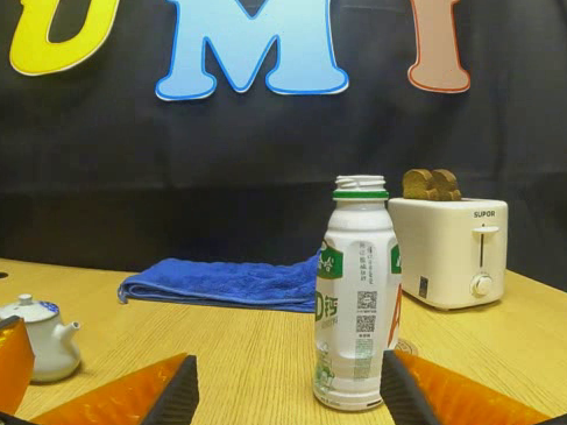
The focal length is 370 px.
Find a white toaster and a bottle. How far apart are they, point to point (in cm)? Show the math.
White toaster: at (452, 233), depth ≈ 44.5 cm
Bottle: at (359, 268), depth ≈ 24.5 cm
Gap in the image plane ≈ 16.5 cm
Depth gap = 44.5 - 24.5 = 20.0 cm
Straight-line distance = √(gap in the image plane² + depth gap²) = √(16.5² + 20.0²) = 25.9 cm
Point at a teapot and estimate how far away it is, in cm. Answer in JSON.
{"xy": [54, 349], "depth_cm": 25.8}
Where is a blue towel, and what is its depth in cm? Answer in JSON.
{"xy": [193, 282], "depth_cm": 53.4}
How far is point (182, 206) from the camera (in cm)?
66.9
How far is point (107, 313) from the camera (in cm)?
44.4
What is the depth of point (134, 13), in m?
0.629
